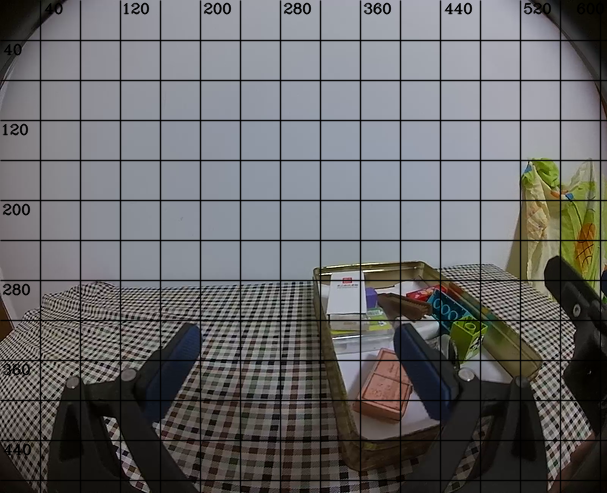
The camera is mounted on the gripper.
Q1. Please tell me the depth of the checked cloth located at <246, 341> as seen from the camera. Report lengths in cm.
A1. around 25.1 centimetres

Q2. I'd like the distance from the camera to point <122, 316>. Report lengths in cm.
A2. around 27.8 centimetres

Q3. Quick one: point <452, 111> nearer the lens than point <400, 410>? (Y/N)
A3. N

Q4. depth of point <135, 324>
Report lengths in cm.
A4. around 26.6 centimetres

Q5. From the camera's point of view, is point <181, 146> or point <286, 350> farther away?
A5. point <181, 146>

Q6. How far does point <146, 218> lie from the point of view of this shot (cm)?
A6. around 38.4 centimetres

